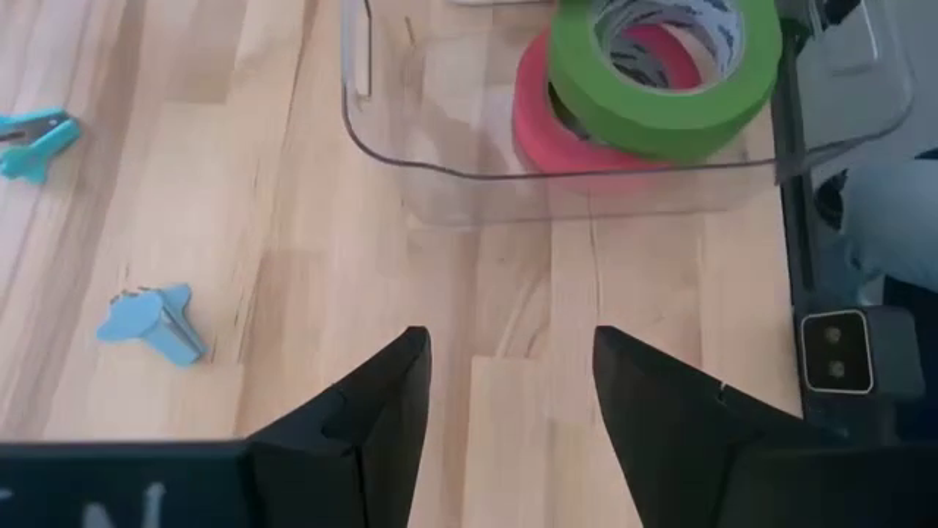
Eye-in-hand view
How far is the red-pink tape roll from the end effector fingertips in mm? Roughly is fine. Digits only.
213
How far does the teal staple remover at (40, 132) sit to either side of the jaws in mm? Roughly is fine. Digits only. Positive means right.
-304
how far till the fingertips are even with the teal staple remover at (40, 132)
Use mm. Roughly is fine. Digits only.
233
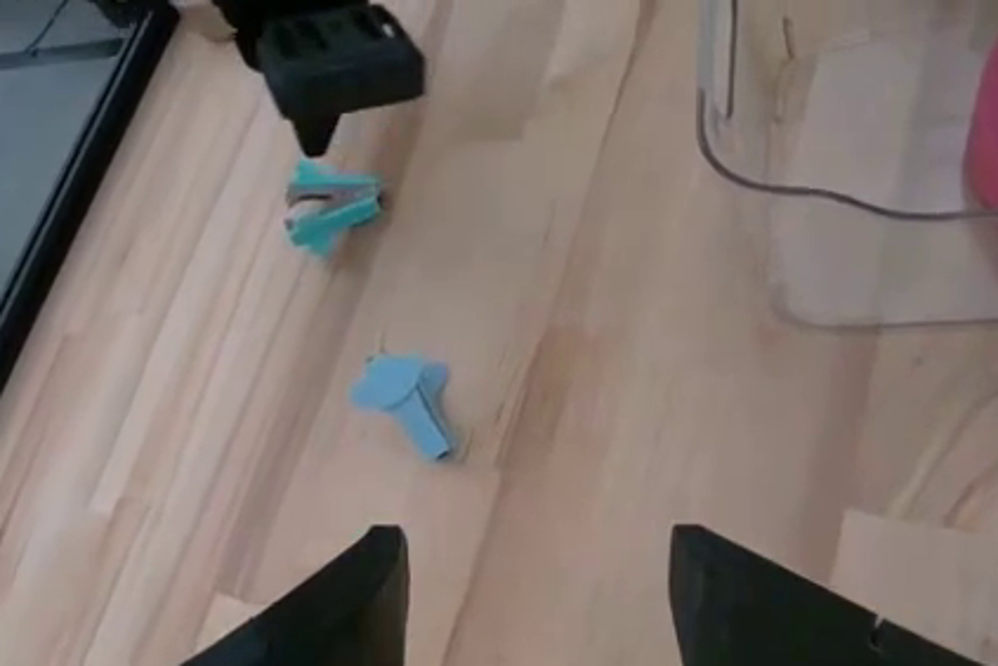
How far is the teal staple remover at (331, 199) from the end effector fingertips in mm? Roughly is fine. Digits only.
372
